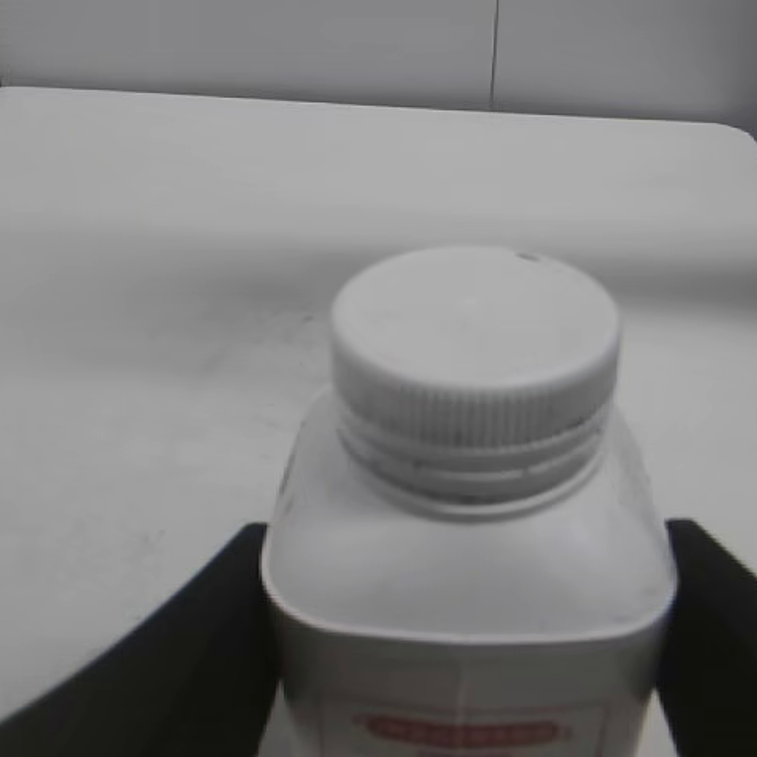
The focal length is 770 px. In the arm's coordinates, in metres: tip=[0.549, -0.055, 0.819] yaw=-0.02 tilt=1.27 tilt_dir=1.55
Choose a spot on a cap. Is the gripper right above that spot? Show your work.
Cap: at (475, 339)
Going straight down, the gripper lands at: (468, 581)
Error right in the picture ≈ 0.000 m
Error up in the picture ≈ 0.002 m
Picture right, in the arm's axes = (cos(yaw), sin(yaw)) = (cos(-0.02), sin(-0.02)) = (1.000, -0.020)
Picture up, in the arm's axes = (-sin(yaw), cos(yaw)) = (0.020, 1.000)
Move = error right × picture right + error up × picture up = 0.000 × (1.000, -0.020) + 0.002 × (0.020, 1.000) = (0.000, 0.002) m
Target = tip + move = (0.549, -0.055) + (0.000, 0.002) = (0.549, -0.053) m
Distance to move = √(0.000² + 0.002²) = 0.002 m
Lined up (within 0.02 m)? 0.002 < 0.02, so yes
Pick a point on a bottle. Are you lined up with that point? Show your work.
Bottle: at (467, 600)
Going straight down, the gripper lands at: (468, 581)
Error right in the picture ≈ -0.001 m
Error up in the picture ≈ -0.018 m
Picture right, in the arm's axes = (cos(yaw), sin(yaw)) = (cos(-0.02), sin(-0.02)) = (1.000, -0.020)
Picture up, in the arm's axes = (-sin(yaw), cos(yaw)) = (0.020, 1.000)
Move = error right × picture right + error up × picture up = -0.001 × (1.000, -0.020) + (-0.018) × (0.020, 1.000) = (-0.001, -0.018) m
Target = tip + move = (0.549, -0.055) + (-0.001, -0.018) = (0.548, -0.073) m
Distance to move = √((-0.001)² + (-0.018)²) = 0.018 m
Lined up (within 0.02 m)? 0.018 < 0.02, so yes
